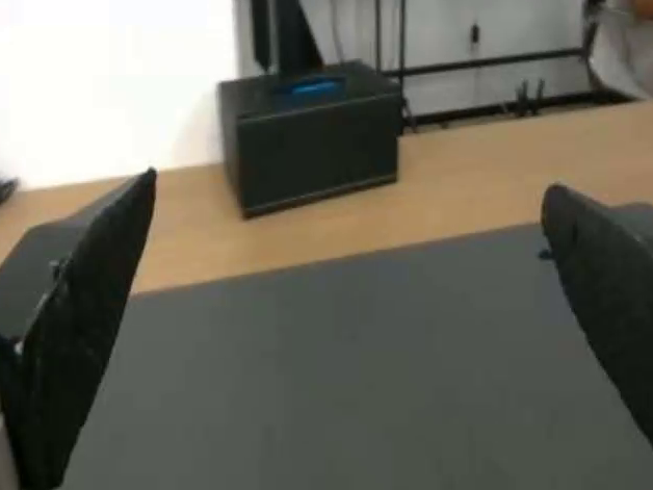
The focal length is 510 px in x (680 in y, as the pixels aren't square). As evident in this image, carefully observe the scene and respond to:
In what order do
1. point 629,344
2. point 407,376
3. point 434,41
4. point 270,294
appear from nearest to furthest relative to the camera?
1. point 629,344
2. point 407,376
3. point 270,294
4. point 434,41

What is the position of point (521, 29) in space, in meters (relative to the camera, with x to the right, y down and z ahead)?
(1.190, -0.989, 3.069)

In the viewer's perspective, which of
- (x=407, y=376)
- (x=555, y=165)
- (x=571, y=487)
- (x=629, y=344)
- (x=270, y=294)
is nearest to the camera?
(x=629, y=344)

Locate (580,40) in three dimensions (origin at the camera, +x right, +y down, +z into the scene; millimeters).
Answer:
(1591, -966, 3155)

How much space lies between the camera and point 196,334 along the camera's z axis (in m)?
0.42

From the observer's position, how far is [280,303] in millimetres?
445

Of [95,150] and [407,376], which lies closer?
[407,376]

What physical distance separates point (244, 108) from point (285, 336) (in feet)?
0.72

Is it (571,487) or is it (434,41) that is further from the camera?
(434,41)

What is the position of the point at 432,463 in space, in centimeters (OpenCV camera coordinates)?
(6.5, 10.0, 31.9)

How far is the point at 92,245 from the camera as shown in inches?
3.86

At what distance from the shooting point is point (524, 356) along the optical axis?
383mm

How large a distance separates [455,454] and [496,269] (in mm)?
176

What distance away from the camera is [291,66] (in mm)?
808

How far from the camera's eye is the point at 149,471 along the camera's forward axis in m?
0.33

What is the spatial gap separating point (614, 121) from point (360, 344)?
0.59 metres

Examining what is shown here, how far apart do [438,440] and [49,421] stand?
0.928 feet

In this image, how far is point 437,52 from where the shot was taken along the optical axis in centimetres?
301.7

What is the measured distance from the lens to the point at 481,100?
313.4 cm

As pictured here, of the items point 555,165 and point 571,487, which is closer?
point 571,487

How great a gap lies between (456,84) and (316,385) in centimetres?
293.2

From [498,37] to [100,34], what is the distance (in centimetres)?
287.5

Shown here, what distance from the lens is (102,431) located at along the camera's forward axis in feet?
1.14
